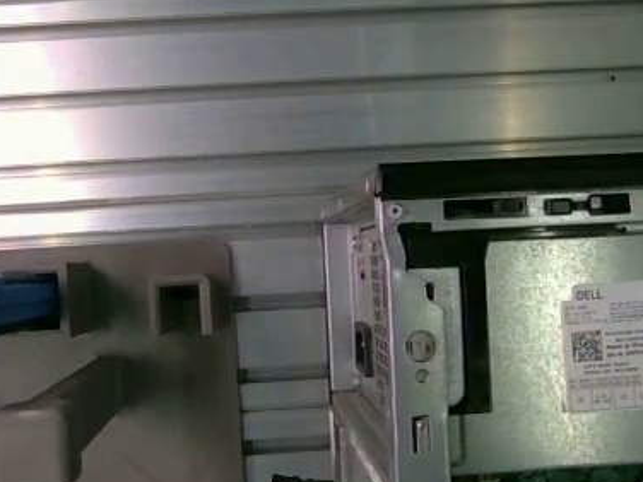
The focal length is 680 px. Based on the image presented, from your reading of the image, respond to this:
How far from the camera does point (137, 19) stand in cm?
37.5

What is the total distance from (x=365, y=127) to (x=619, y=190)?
0.186 m

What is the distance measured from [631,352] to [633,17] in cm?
25.4

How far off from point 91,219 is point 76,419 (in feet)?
0.505

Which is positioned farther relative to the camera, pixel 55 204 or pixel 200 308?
pixel 55 204

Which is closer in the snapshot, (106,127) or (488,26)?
(106,127)

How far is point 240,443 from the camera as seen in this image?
36.9 cm

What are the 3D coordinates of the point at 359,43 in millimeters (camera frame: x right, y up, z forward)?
(21, 113, 389)

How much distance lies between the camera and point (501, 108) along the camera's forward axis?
0.396 meters

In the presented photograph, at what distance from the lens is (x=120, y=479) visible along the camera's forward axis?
1.182 feet

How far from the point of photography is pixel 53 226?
0.367 meters

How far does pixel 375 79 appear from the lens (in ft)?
1.276

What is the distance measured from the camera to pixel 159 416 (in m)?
0.364

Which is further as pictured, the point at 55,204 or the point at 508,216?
the point at 55,204

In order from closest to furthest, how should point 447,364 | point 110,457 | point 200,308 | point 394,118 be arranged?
point 447,364
point 200,308
point 110,457
point 394,118

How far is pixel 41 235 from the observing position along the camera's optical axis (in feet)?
1.200

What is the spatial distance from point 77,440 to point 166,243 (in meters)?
0.147

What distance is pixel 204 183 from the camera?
376 mm

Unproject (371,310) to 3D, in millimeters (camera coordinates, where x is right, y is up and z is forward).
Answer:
(23, -32, 321)

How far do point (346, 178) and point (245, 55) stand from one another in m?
0.090

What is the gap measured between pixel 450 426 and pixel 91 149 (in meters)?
0.251

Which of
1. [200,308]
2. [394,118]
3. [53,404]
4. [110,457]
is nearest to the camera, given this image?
[53,404]

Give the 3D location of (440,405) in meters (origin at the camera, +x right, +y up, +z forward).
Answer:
(0.036, -0.050, 0.209)
